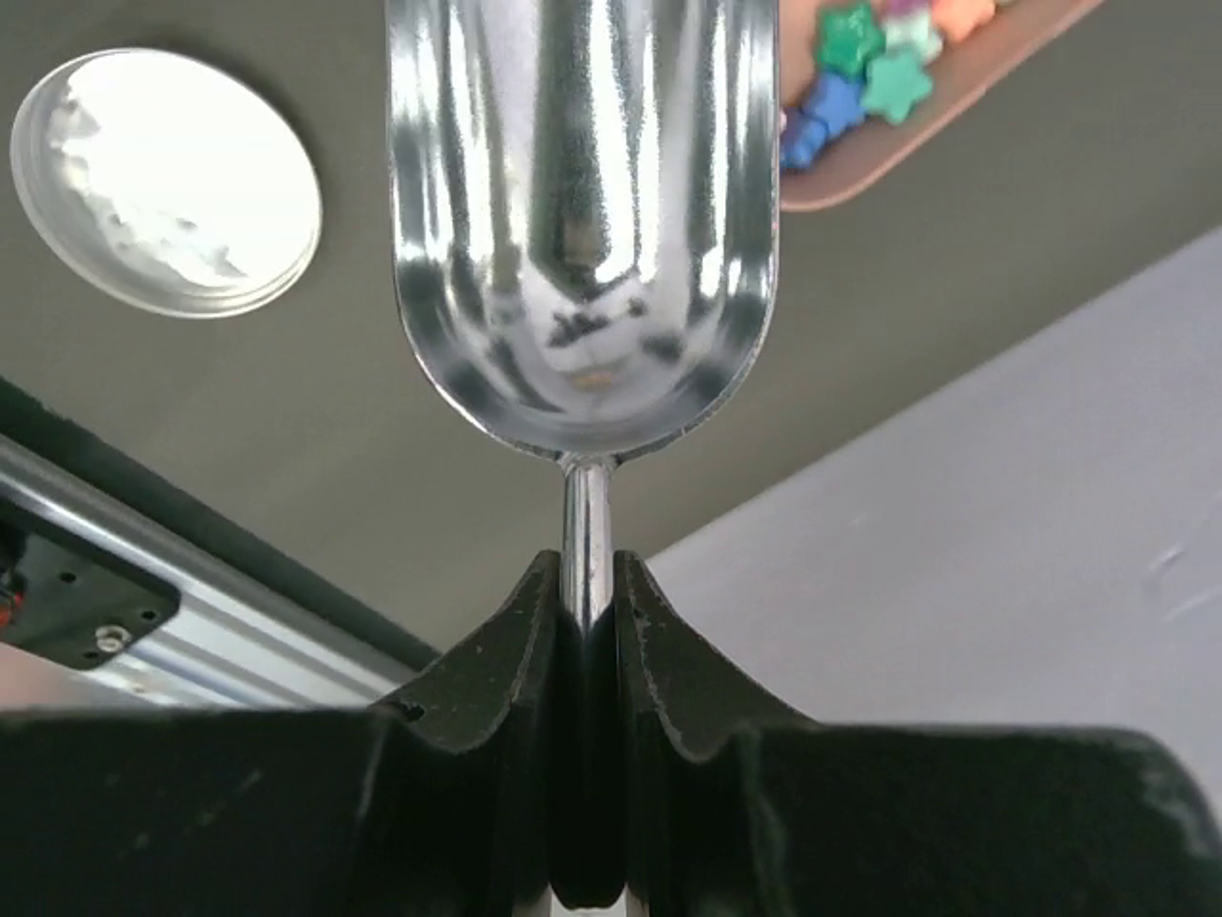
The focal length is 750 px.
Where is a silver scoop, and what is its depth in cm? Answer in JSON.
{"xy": [583, 144], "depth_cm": 10.5}
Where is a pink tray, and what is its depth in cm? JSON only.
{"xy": [1024, 27], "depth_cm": 24.8}
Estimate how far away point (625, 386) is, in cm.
11.7
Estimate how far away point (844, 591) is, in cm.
42.4
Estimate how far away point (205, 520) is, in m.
0.352
